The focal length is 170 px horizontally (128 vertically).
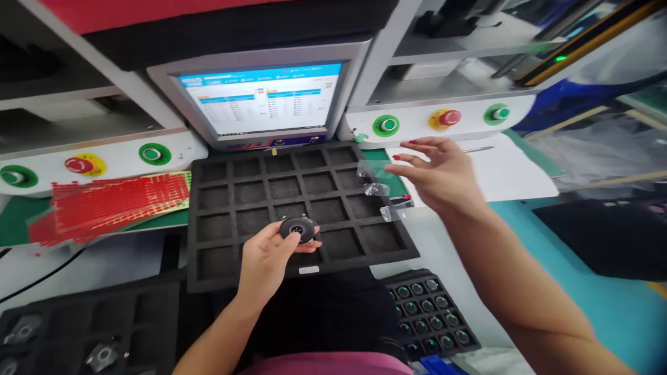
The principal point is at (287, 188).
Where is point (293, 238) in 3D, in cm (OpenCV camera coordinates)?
(0.7, 7.8, 19.5)

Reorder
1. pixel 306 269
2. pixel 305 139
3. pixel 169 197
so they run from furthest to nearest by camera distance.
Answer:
pixel 305 139, pixel 169 197, pixel 306 269

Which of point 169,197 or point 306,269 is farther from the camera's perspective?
point 169,197

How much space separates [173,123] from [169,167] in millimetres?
114

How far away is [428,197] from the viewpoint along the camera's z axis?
0.656 feet

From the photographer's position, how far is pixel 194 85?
0.760ft

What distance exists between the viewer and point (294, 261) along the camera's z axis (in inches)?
11.09

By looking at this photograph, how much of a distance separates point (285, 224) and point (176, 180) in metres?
0.278

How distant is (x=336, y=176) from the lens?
322 mm

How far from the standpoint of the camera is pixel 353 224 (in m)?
0.279

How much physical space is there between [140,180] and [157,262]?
68.4 cm

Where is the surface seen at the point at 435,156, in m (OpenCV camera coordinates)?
(0.203, -0.057, 0.229)

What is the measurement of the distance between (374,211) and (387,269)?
0.734 m

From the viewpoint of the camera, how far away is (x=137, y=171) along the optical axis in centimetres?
33.5

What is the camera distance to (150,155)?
1.067 feet

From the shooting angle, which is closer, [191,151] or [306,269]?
[306,269]

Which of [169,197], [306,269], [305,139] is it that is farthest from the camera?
[305,139]

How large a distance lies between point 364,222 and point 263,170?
0.733 feet

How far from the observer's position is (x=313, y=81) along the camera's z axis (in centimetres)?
24.5

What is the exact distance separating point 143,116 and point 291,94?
11.69 inches

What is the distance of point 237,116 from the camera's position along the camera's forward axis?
29.6 cm

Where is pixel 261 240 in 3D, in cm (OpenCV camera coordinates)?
(-3.1, 8.5, 20.1)
